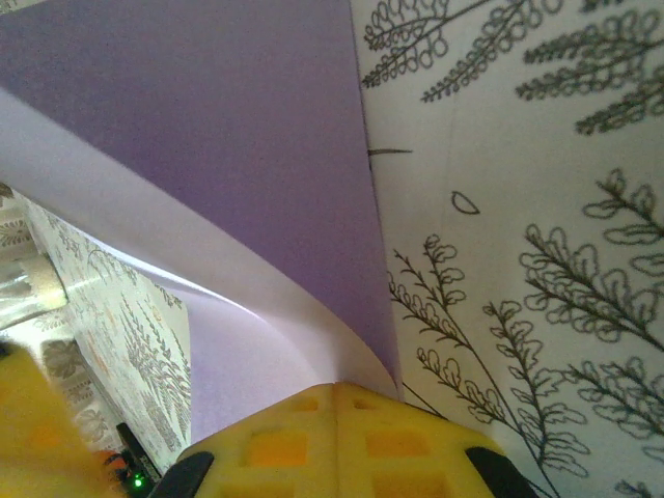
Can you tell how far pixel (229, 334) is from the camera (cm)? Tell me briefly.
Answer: The range from the camera to pixel (229, 334) is 12.5 cm.
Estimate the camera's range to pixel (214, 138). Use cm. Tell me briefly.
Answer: Pixel (214, 138) appears at a camera distance of 6.5 cm.
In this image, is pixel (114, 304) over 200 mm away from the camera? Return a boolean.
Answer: true
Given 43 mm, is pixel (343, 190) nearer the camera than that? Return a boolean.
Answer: false
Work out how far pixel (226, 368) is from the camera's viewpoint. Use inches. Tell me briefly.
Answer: Measured from the camera, pixel (226, 368) is 5.3 in away.
